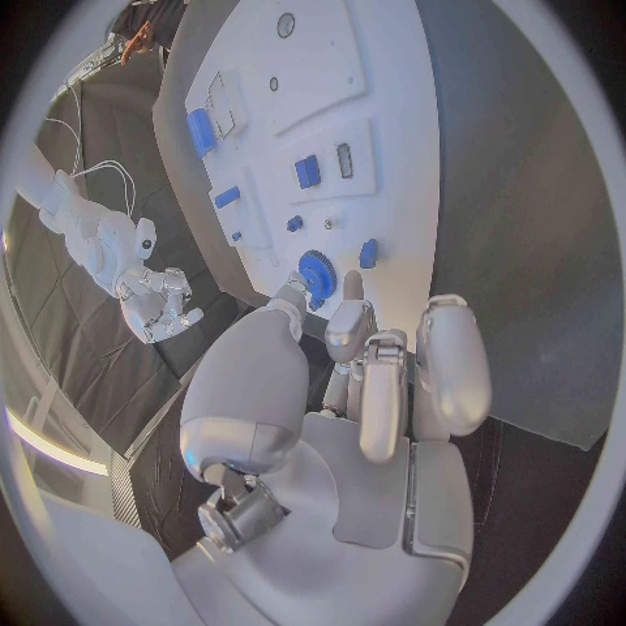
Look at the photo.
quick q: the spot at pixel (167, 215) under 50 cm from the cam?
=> nope
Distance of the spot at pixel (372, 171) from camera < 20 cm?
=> yep
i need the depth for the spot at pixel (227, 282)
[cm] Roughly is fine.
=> 56 cm
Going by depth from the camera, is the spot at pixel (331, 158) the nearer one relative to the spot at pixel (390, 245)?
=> yep
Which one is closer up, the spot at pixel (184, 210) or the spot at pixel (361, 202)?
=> the spot at pixel (361, 202)
